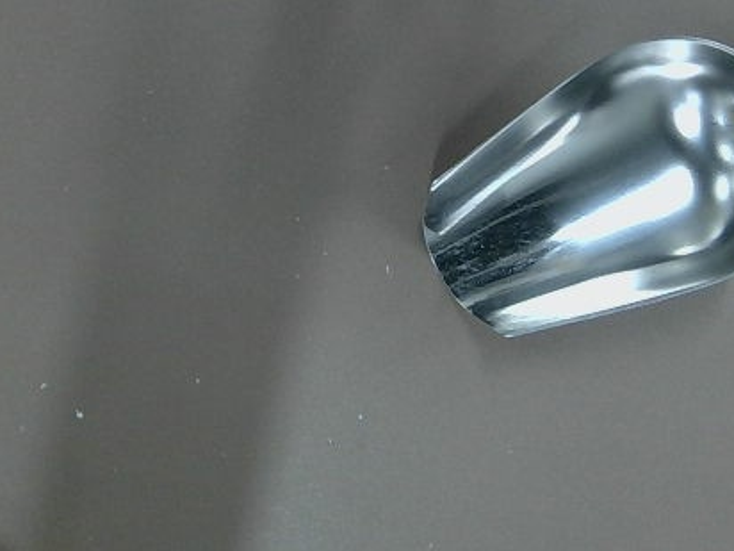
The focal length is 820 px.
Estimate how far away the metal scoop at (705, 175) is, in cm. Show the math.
Physical size: about 9.6 cm
Edges: (668, 39), (732, 273)
Size in pixels = sqrt((732 - 668)^2 + (273 - 39)^2) = 243 px
Distance = focal length * physical size / size in pixels = 820 * 9.6 / 243 = 32.4 cm
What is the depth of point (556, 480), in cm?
35.1
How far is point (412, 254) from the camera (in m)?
0.354
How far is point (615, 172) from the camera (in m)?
0.332
